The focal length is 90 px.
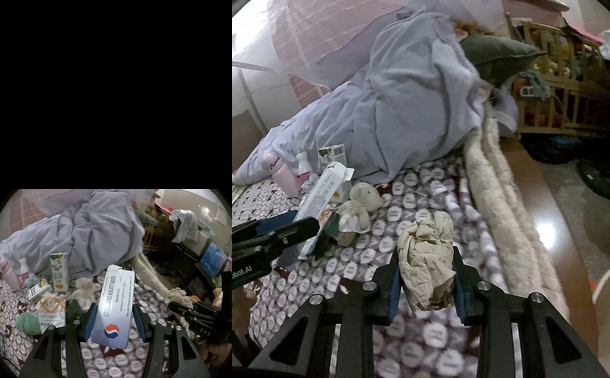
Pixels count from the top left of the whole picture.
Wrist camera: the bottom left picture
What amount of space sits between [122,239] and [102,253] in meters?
0.079

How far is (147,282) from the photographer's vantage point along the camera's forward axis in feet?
0.919

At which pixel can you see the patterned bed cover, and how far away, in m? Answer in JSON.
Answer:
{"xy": [146, 296], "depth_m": 0.269}

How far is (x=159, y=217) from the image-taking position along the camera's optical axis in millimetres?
790

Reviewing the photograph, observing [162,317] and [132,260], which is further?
[132,260]

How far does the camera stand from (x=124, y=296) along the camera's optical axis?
0.119 meters

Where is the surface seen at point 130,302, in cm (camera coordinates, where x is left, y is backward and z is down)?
(-2.0, -11.5, 2.4)

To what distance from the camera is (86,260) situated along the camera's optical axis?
0.268m

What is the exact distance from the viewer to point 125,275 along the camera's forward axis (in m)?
0.135

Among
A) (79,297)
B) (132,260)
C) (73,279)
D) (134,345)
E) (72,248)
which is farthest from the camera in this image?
(132,260)

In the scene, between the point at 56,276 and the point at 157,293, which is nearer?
the point at 56,276

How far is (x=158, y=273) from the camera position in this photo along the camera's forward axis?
114.1 cm

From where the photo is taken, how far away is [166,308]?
22.6 centimetres

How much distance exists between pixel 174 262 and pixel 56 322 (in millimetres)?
1632

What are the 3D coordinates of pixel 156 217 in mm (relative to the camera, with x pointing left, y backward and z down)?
(-514, -770, -814)

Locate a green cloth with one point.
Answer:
[26,324]

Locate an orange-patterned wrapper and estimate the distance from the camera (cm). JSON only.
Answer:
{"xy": [51, 312], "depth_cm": 17.8}

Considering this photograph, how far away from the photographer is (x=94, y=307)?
0.108 metres

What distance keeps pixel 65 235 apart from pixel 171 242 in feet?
3.838

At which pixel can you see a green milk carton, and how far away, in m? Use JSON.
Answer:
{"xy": [59, 272], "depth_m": 0.218}

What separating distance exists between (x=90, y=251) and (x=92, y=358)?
29.5cm
